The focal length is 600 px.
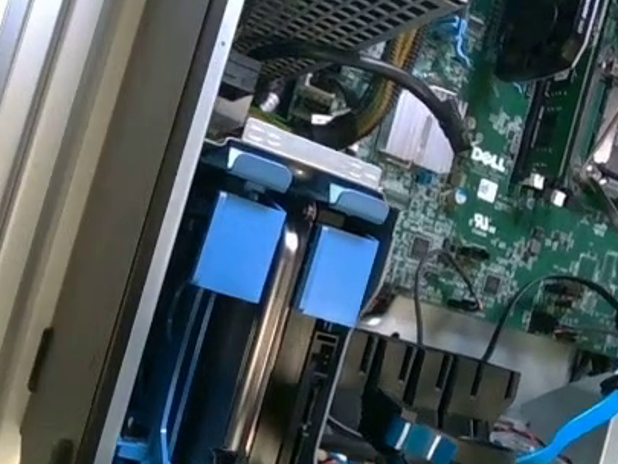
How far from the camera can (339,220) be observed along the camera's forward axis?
179mm

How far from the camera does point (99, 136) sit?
0.976 ft

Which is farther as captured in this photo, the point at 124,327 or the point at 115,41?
the point at 115,41

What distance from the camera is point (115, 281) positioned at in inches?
6.05

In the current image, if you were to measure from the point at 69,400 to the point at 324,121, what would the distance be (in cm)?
15.7

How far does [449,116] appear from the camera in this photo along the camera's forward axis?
9.99 inches

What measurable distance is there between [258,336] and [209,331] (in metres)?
0.019

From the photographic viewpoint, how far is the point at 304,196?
0.180 meters

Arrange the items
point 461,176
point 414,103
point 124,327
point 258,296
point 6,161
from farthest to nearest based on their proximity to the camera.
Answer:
point 461,176, point 414,103, point 6,161, point 258,296, point 124,327

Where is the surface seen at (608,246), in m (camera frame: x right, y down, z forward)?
(0.202, 0.010, 0.421)

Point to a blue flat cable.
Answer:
[568,440]

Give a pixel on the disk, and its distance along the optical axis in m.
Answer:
(286,330), 0.176 m

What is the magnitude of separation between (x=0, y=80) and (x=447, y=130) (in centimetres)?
20.9

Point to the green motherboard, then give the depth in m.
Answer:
[568, 99], 0.361 m

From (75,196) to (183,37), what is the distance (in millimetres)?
161

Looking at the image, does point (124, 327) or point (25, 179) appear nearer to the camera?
point (124, 327)

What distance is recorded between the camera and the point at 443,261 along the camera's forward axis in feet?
1.191

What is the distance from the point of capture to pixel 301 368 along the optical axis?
7.02 inches

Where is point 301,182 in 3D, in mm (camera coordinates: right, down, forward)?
(-3, -15, 180)

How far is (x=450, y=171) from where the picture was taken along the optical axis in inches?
14.17
